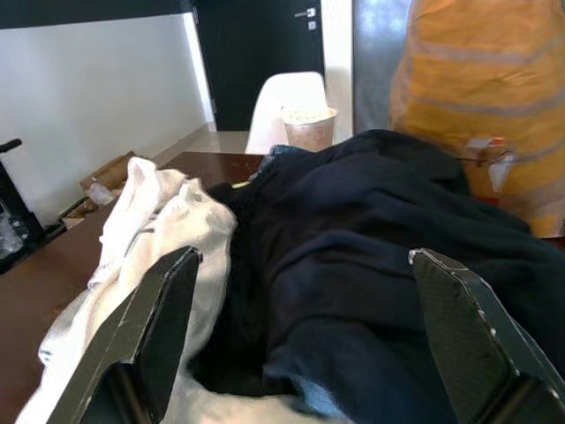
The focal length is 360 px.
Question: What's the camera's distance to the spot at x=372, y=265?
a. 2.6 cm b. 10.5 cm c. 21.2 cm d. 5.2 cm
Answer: c

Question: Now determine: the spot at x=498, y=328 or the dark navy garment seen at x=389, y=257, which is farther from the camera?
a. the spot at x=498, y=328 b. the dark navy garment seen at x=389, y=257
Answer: b

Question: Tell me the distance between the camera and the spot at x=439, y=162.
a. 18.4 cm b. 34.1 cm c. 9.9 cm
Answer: b

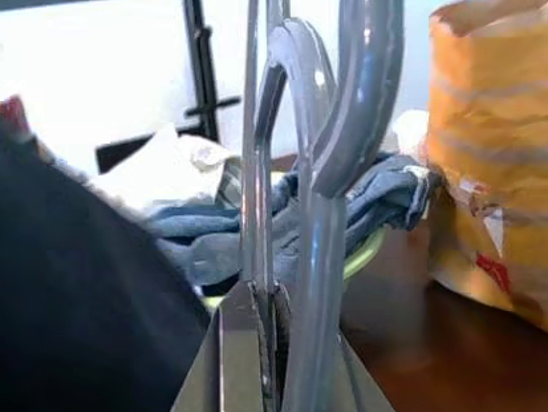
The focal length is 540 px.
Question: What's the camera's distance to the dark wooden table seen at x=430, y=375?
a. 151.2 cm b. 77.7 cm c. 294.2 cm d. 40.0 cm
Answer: d

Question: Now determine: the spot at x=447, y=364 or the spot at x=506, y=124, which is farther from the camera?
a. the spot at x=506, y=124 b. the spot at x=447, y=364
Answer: b

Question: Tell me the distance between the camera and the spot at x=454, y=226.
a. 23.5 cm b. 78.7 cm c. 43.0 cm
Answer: c

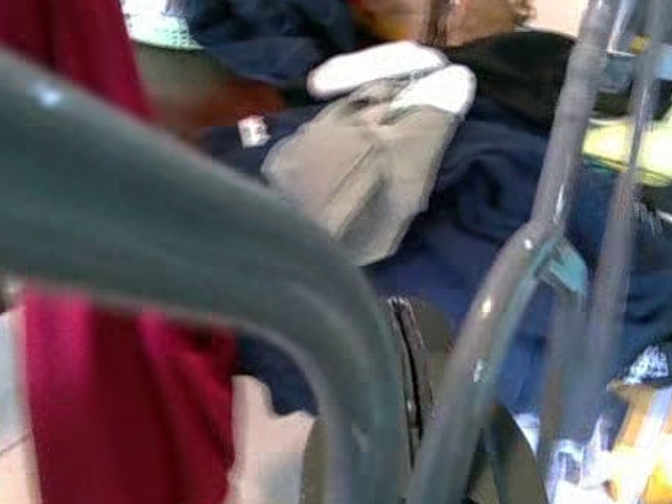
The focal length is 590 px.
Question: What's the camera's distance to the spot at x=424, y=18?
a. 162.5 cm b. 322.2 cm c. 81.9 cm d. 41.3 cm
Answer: c

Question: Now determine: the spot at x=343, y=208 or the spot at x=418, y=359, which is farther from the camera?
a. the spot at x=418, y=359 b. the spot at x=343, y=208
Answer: b

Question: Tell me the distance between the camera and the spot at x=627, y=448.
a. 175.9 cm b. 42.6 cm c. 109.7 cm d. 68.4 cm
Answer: b

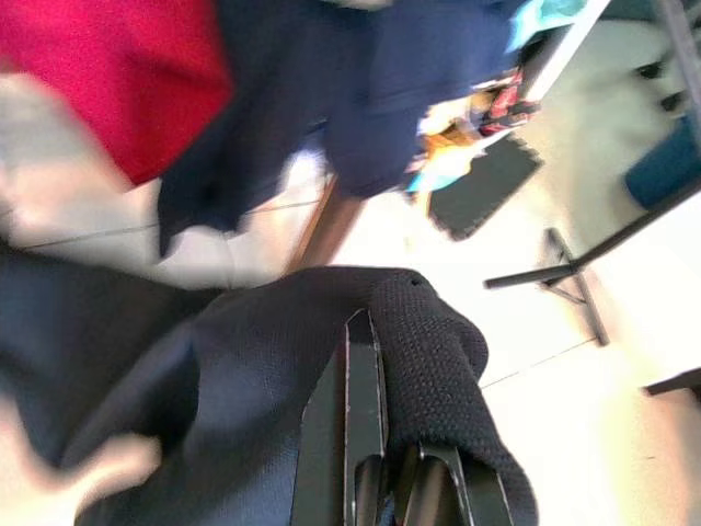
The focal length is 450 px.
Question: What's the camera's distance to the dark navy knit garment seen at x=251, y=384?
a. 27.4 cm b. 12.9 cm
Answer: b

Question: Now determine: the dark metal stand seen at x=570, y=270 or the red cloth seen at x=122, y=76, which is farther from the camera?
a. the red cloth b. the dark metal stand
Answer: b

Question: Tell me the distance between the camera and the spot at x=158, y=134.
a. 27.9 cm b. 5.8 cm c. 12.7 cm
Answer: a

